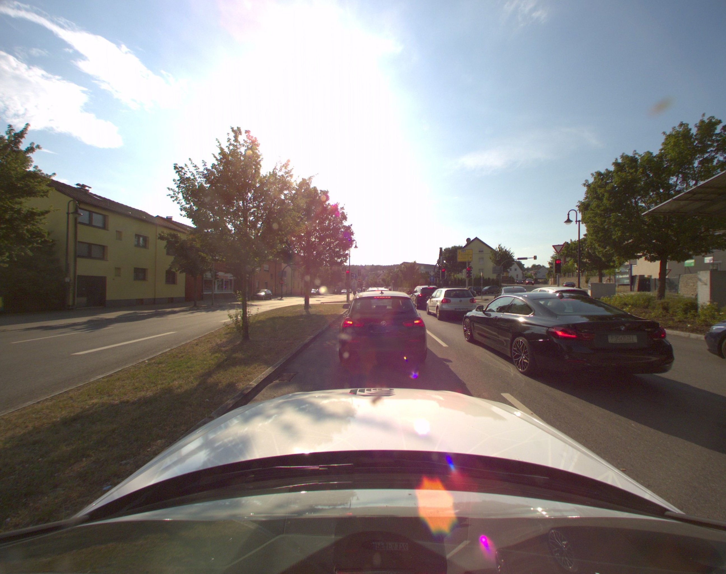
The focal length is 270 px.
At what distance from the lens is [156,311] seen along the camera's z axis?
19.2 meters

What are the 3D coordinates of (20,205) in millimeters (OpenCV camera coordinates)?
(-15661, -3557, 12245)

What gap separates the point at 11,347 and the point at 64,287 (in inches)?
528

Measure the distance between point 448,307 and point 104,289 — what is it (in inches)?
944

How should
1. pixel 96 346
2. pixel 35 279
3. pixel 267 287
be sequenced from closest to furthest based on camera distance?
pixel 96 346
pixel 35 279
pixel 267 287

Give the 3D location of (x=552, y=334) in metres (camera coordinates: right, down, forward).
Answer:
(2.82, 0.74, 4.17)

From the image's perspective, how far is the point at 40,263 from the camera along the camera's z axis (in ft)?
53.1

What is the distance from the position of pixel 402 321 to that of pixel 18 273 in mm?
22574

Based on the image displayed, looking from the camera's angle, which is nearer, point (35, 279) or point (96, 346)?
point (96, 346)

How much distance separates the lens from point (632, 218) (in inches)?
510

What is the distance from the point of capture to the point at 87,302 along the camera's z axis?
1875 cm

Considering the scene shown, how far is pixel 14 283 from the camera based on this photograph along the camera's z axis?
15.5 m

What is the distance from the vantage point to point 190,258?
21368 millimetres

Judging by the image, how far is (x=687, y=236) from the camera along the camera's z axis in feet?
43.7

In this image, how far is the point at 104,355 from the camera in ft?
20.8

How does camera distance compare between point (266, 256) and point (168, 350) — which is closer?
point (168, 350)

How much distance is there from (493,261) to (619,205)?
157 ft

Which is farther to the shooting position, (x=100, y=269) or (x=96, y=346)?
(x=100, y=269)

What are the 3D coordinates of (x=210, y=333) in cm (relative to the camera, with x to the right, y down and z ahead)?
(-492, 150, 847)

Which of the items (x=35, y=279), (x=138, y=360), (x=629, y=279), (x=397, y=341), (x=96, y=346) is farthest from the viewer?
(x=629, y=279)

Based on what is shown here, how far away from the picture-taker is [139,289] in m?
22.6

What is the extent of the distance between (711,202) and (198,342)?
17.0 metres

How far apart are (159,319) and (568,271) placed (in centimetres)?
7744
